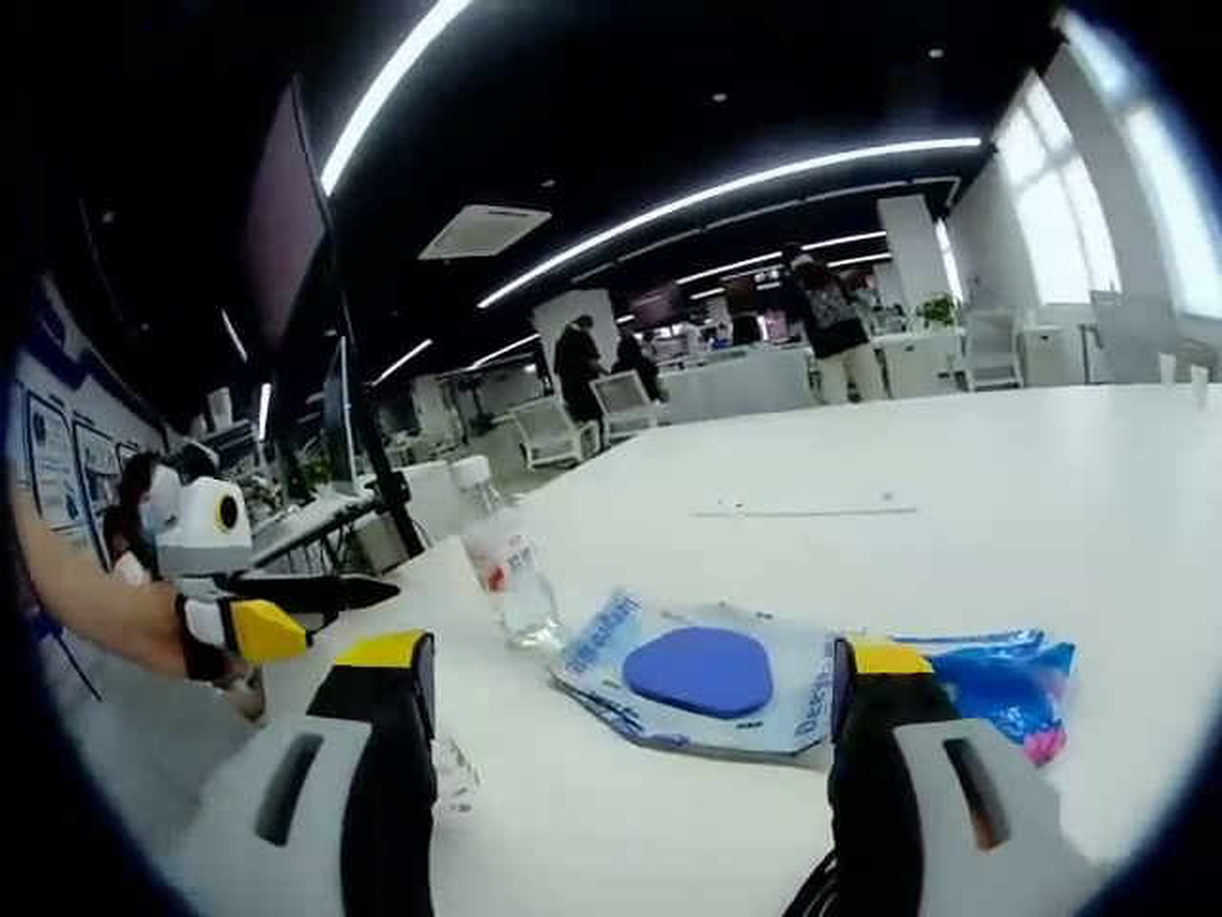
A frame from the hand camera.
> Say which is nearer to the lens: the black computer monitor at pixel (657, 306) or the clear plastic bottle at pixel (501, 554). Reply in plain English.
From the camera's viewpoint, the closer of the black computer monitor at pixel (657, 306) and the clear plastic bottle at pixel (501, 554) is the clear plastic bottle.
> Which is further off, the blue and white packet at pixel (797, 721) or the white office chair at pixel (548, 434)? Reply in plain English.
Between the white office chair at pixel (548, 434) and the blue and white packet at pixel (797, 721), the one that lies farther from the camera is the white office chair.
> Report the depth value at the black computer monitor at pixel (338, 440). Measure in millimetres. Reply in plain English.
From where the picture was taken, the black computer monitor at pixel (338, 440) is about 536 millimetres away.
